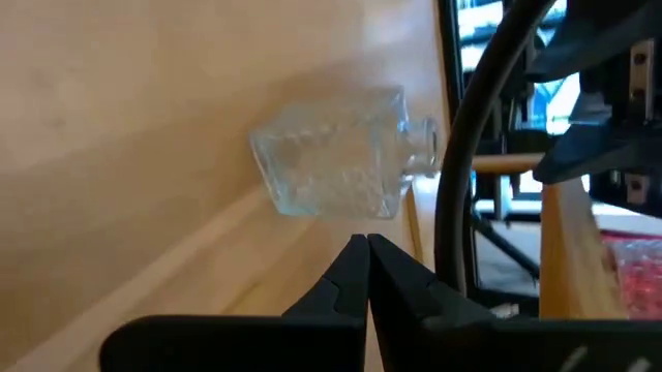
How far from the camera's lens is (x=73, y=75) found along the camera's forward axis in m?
0.106

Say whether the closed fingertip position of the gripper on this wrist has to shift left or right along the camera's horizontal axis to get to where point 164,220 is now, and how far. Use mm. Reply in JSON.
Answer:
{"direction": "left", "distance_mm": 78}

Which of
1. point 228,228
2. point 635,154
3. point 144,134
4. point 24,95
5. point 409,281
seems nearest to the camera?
point 409,281

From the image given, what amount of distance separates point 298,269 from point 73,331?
0.124 meters

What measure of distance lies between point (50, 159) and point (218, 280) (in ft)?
0.273

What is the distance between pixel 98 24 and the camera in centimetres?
11.2

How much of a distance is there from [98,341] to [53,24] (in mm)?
103

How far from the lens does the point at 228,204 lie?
0.534 feet

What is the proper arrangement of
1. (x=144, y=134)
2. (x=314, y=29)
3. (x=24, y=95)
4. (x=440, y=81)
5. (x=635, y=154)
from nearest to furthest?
(x=24, y=95) < (x=144, y=134) < (x=635, y=154) < (x=314, y=29) < (x=440, y=81)

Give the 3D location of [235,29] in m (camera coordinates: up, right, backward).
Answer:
(0.080, -0.049, -0.167)

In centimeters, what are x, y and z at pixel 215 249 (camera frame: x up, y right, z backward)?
(-2.8, -5.5, -15.6)

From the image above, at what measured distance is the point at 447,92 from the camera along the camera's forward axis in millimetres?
631

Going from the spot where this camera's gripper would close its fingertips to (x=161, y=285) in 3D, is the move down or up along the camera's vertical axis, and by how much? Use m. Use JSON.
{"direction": "down", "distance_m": 0.019}

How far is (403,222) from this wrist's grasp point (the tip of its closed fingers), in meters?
0.306

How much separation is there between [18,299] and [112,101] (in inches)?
2.62

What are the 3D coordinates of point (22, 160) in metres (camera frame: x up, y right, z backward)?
(0.008, -0.089, -0.095)

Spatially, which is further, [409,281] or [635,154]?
[635,154]

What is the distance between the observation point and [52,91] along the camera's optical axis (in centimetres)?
10.1

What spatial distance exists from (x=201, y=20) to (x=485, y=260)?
32.33 inches

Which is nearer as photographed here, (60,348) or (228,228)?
(60,348)

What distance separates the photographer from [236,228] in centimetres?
16.7

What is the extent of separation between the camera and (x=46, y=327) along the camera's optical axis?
10.0 centimetres

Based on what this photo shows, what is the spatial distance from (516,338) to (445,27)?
650 mm

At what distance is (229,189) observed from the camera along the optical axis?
0.536ft

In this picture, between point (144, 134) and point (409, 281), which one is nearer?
point (409, 281)

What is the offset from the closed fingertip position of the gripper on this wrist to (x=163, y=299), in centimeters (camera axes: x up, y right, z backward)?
(-2.5, -7.8, -2.3)

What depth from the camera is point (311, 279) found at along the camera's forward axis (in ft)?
0.746
